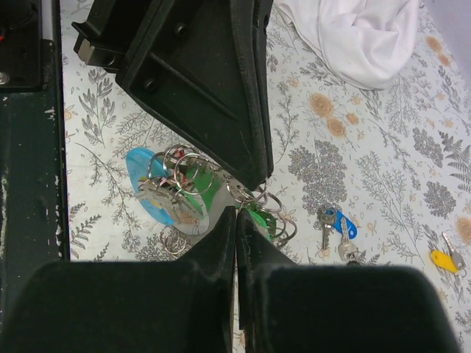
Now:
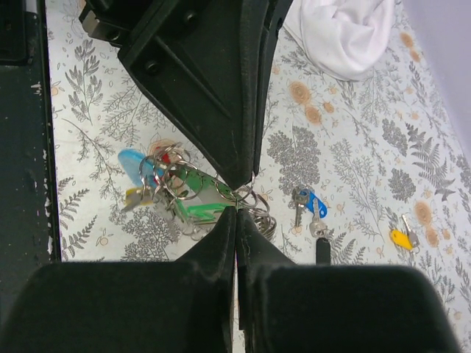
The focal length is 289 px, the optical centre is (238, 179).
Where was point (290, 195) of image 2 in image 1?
[315, 214]
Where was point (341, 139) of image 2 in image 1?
[369, 152]
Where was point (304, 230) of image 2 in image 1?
[332, 253]
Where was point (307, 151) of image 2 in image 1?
[332, 167]
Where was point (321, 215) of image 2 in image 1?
[350, 236]
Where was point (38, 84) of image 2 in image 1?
[52, 109]
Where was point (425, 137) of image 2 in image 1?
[462, 145]
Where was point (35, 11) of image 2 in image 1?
[51, 38]
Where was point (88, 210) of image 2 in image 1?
[100, 238]
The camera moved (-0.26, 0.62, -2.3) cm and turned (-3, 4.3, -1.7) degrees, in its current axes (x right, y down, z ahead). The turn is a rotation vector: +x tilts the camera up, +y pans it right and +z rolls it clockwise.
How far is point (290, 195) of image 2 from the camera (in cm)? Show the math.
In image 1: (315, 214)
Lens distortion: small
With the camera's turn undone = (315, 214) rotated by (3, -4.3, 1.7) degrees = (291, 200)
Disparity in y = 200 - 195 = 5 px, too small to triangulate
Estimated depth ≈ 38.6 cm
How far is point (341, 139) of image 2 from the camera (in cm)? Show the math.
In image 1: (369, 152)
Lens distortion: small
With the camera's turn undone = (369, 152) rotated by (3, -4.3, 1.7) degrees = (345, 141)
Disparity in x = 345 - 341 = 4 px, too small to triangulate
Estimated depth ≈ 45.1 cm
